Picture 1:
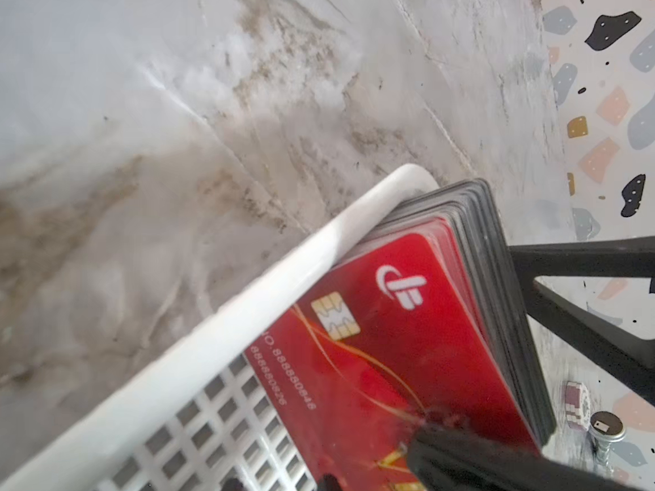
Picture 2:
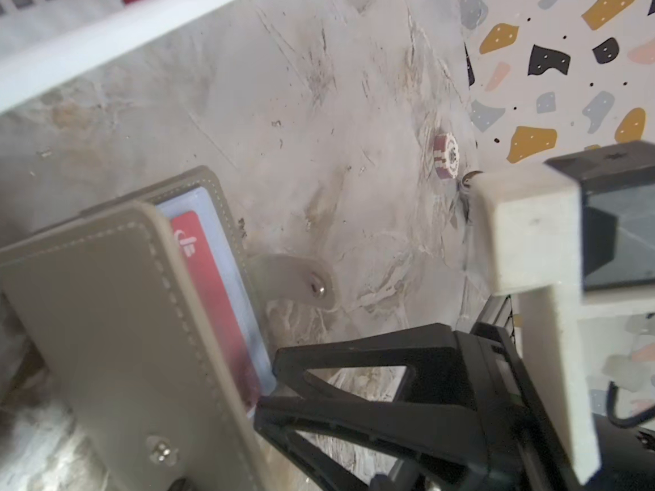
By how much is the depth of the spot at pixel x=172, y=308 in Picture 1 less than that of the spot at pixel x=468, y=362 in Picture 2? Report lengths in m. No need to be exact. 0.06 meters.
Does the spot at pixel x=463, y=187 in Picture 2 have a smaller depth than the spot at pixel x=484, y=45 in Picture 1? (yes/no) No.
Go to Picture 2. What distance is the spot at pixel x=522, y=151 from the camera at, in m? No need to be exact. ~0.53 meters.
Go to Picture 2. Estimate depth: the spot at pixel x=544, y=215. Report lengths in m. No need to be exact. ~0.10 meters.
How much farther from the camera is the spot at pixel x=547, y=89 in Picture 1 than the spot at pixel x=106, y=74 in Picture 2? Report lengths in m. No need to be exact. 0.29 meters.
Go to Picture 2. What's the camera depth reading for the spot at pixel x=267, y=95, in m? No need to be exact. ~0.20 meters.
